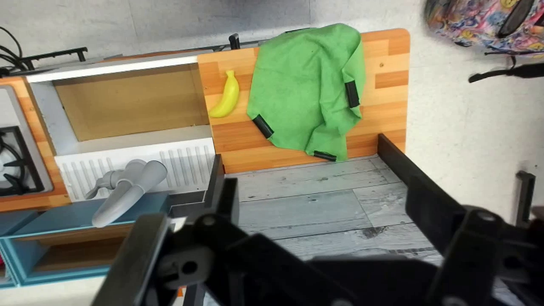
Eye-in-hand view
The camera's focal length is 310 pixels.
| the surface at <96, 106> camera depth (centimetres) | 67.5 |
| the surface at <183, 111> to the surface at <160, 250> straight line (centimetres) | 63.5 |
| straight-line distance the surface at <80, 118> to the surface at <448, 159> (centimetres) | 126.9 |
